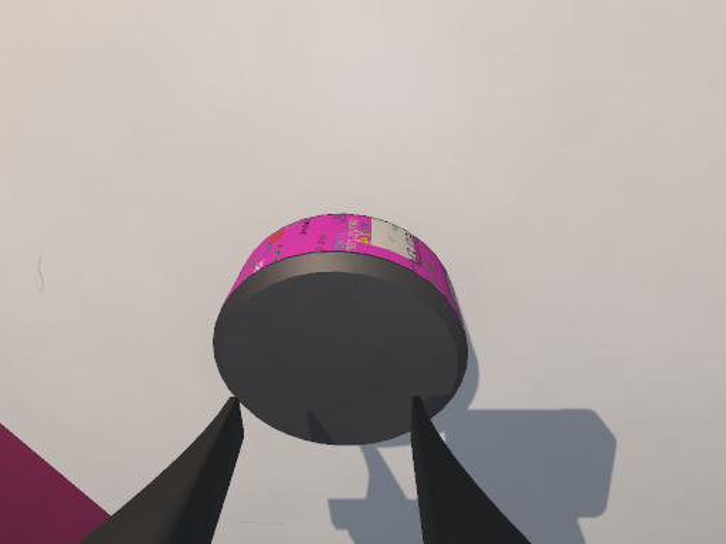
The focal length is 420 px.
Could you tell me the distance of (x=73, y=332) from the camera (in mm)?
179

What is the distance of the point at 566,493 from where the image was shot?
23.0 cm

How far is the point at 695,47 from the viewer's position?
11.8 centimetres

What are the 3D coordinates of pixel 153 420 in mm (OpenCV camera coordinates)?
(-103, 73, 208)

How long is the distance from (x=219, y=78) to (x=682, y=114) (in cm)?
13.9

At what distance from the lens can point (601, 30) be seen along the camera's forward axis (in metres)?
0.116

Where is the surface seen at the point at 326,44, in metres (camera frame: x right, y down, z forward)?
(-0.010, -0.065, 0.120)

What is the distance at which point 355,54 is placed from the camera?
0.397 ft

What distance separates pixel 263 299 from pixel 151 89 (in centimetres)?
7.2

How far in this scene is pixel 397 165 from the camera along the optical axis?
13.8 cm

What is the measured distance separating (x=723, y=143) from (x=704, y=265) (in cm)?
4.5

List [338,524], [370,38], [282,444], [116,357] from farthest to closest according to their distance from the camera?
[338,524], [282,444], [116,357], [370,38]

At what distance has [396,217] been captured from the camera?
14.7cm

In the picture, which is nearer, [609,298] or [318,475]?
[609,298]

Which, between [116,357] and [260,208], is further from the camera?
[116,357]

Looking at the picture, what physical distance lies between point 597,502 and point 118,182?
279 mm

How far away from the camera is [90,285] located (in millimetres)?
166
